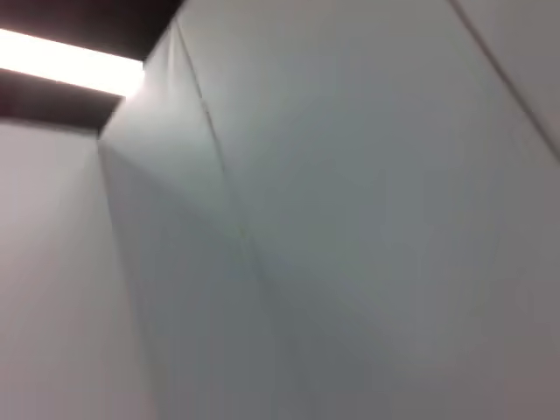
What's the depth to point column 185, row 381 in cm? No need to be exact. Digits only.

85

what is distance of point column 342, row 331 to the camera
Use cm. No need to be exact. Digits only.

60

what is distance of point column 232, row 52 to the camera
Use cm. No need to be exact. Digits only.

79

Please determine how far apart point column 432, row 150 and point column 342, row 331 are. Use cm. No need to be exact. Digits only.

23

In this picture, how far from the camera is point column 311, row 180 in cm? No need to be exact. Digits only.

65

